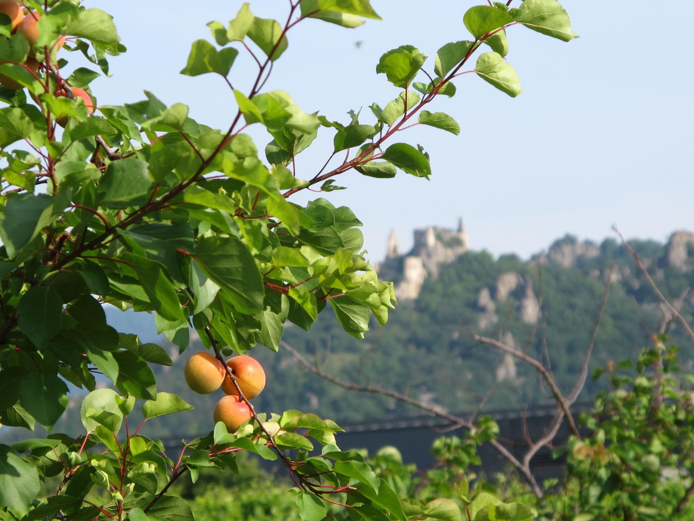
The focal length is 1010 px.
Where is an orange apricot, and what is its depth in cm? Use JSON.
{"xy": [245, 377], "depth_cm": 96.5}
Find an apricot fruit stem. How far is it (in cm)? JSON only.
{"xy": [246, 399], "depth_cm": 93.5}
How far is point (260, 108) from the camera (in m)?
0.69
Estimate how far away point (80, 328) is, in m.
0.80
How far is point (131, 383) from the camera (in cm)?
82.5
